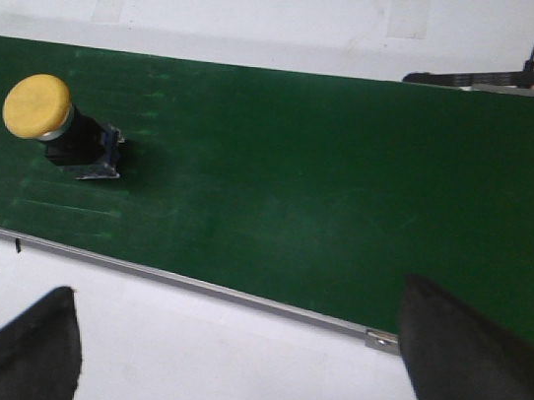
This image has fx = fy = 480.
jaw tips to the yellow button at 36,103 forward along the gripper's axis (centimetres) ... 15.1
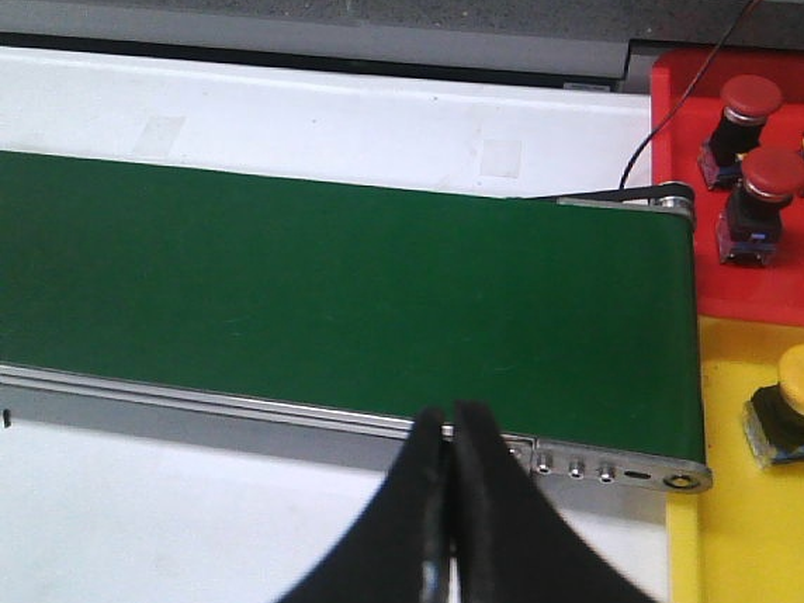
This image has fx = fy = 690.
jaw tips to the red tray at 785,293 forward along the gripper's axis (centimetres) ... 31.3
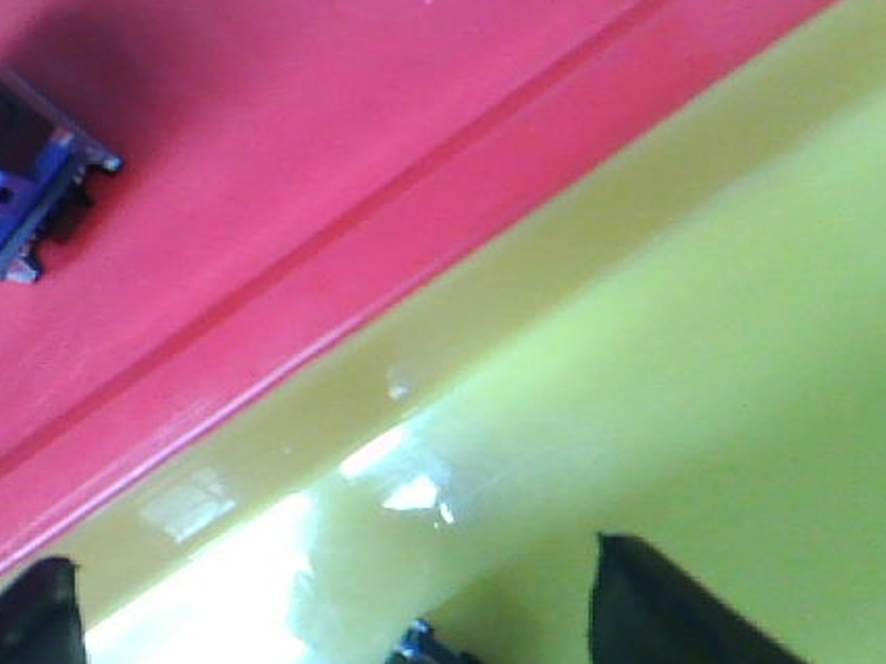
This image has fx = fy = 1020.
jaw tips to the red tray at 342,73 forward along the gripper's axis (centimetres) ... 10.0
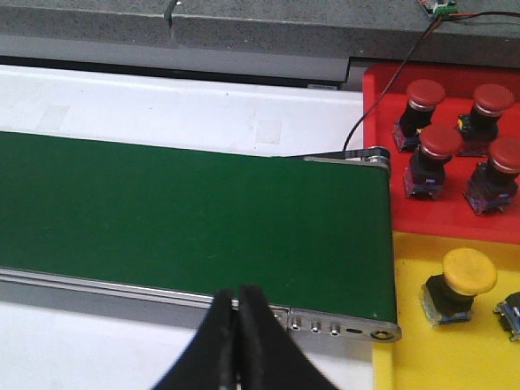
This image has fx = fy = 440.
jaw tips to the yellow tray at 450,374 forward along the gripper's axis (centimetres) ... 18.6
